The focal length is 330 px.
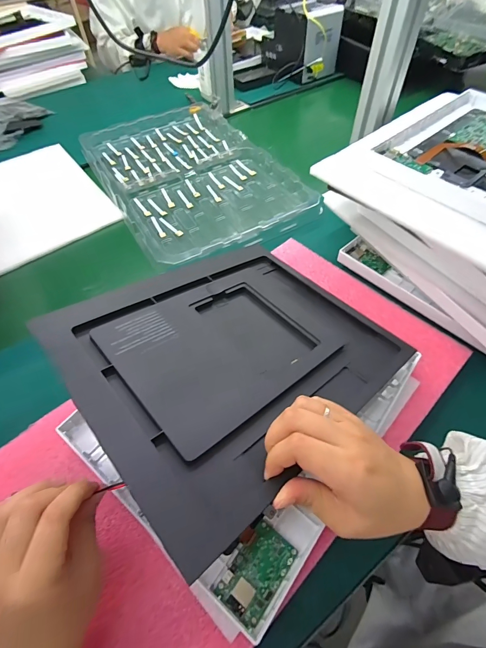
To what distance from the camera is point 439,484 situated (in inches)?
9.07

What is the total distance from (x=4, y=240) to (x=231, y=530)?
73.5 centimetres

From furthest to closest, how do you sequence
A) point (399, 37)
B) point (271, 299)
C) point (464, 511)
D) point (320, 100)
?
point (320, 100), point (399, 37), point (271, 299), point (464, 511)

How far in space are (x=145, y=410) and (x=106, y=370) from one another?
5.2 centimetres

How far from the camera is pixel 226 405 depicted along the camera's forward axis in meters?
0.27

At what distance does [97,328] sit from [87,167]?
0.53 m

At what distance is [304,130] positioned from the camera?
93.6cm

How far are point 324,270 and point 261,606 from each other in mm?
387

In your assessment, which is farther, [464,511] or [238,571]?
[238,571]

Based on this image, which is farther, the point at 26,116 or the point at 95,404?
the point at 26,116

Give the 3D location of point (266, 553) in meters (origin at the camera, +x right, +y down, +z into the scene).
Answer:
(0.020, 0.193, 0.281)

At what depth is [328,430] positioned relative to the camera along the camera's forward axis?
0.742 ft

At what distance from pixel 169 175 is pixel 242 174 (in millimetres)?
146

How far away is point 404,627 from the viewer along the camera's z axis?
423mm

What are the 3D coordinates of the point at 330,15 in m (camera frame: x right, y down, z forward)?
(0.216, -0.758, 0.818)

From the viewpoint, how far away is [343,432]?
0.23 m

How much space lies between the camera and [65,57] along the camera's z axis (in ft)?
3.11

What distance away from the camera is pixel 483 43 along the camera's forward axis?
828 mm

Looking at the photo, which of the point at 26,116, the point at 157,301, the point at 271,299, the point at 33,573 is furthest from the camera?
the point at 26,116

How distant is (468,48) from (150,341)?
1.12 meters

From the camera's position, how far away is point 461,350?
40.1cm

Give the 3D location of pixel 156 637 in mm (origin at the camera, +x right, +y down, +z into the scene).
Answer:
(-70, 254, 269)
